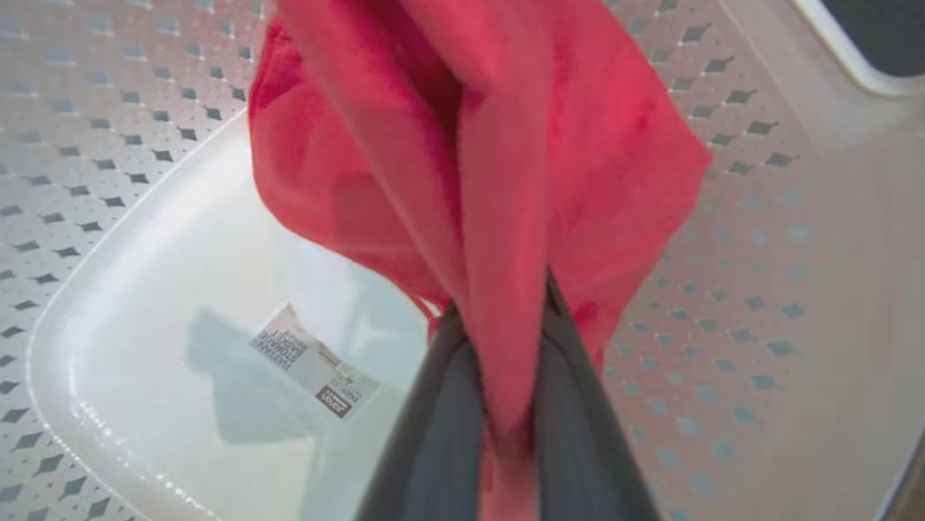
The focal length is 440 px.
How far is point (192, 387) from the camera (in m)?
0.188
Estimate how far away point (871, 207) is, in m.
0.129
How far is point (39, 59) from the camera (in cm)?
8.9
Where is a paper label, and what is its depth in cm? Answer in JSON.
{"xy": [314, 363], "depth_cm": 20.2}
